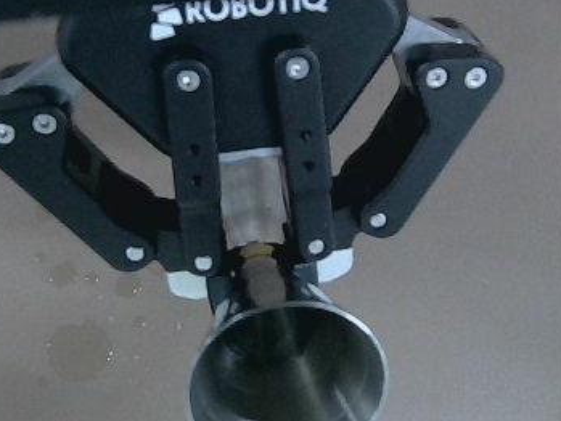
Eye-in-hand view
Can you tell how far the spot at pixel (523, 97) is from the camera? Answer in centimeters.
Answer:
40.1
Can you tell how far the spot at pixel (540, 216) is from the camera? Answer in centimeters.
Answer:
40.0
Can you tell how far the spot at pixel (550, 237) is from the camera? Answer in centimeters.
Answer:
40.1
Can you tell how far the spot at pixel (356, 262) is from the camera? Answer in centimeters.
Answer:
38.5
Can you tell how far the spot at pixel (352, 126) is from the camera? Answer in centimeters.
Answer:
38.8
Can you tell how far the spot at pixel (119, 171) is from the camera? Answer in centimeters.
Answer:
22.7
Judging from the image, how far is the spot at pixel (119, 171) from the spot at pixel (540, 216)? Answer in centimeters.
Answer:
25.7
